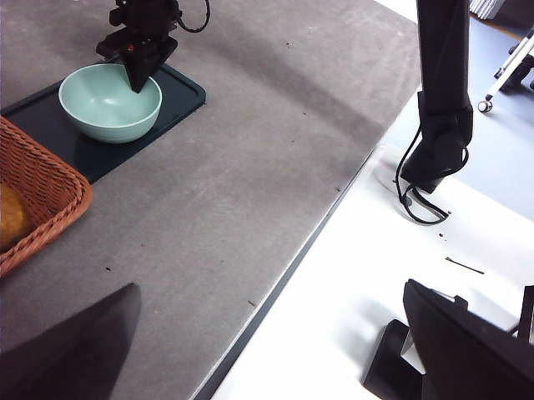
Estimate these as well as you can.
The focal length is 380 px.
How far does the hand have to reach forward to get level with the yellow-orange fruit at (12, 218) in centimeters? 22.9
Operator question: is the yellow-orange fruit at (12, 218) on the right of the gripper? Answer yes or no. no
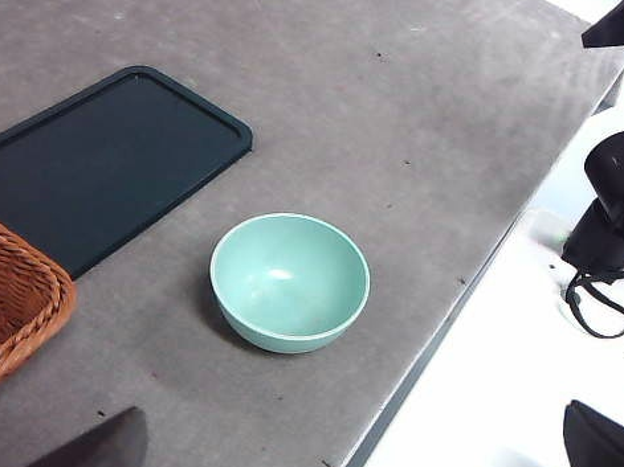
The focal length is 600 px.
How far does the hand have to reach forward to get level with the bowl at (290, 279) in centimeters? 37.3
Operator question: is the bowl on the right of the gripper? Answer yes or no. no
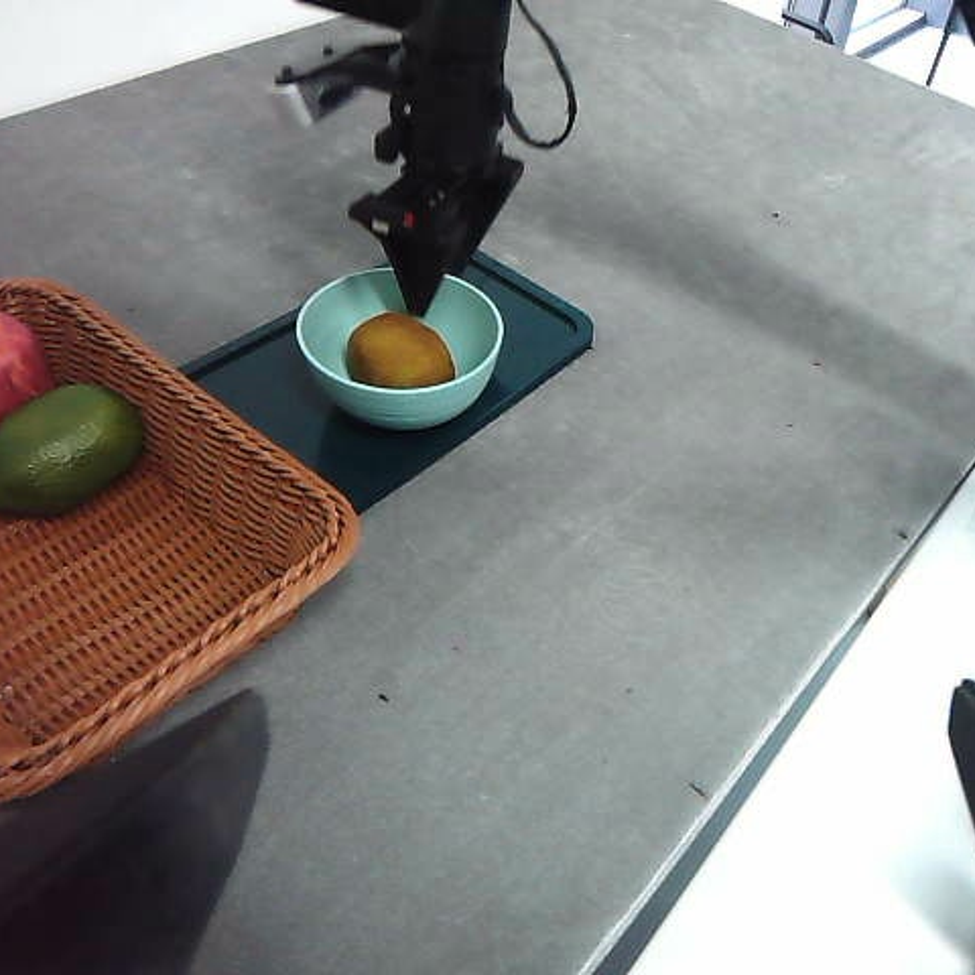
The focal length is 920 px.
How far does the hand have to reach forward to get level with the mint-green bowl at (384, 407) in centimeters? 41.5
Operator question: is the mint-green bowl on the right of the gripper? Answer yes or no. no
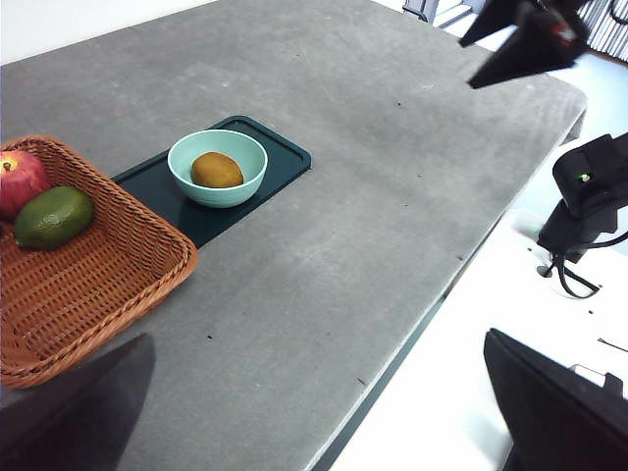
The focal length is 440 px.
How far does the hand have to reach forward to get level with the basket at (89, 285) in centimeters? 31.4
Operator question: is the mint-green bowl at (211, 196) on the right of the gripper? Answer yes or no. no
